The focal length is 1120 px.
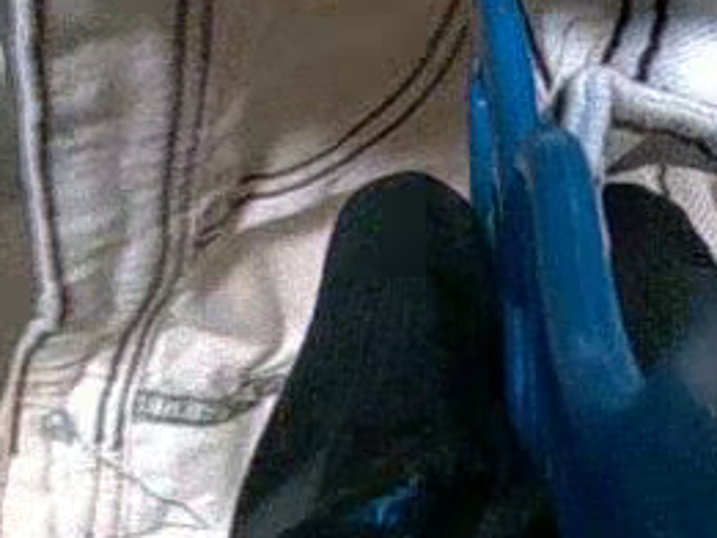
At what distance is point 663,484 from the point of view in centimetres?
7.1

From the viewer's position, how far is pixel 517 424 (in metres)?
0.072

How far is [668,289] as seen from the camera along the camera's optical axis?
74 millimetres

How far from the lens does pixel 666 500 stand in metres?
0.071

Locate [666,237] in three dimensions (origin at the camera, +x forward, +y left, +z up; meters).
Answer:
(0.081, -0.023, 0.002)

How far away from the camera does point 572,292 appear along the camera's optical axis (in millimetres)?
72

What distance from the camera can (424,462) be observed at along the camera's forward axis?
2.76 inches

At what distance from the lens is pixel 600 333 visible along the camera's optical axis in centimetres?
7.4

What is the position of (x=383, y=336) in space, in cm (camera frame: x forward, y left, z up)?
(7.4, -0.2, -0.4)

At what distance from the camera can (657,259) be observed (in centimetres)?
7.8

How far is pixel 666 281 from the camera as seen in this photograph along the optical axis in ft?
0.246
